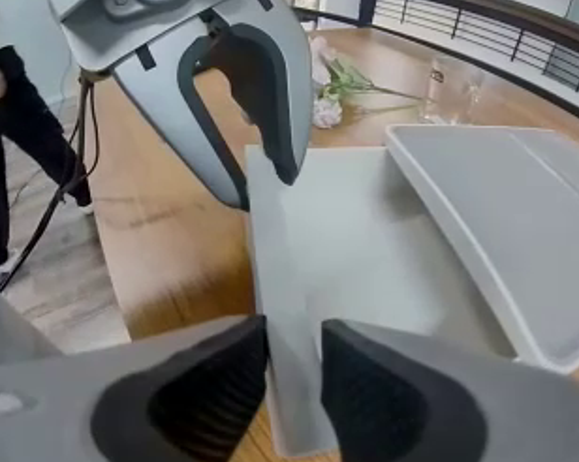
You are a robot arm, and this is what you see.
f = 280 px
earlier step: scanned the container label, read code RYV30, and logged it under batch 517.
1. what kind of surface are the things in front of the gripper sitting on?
they're sitting on a brown wooden tabletop.
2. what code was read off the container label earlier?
RYV30
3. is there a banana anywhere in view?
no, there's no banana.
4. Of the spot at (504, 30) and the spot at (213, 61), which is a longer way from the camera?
the spot at (504, 30)
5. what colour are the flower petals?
the petals are pale pink and white.
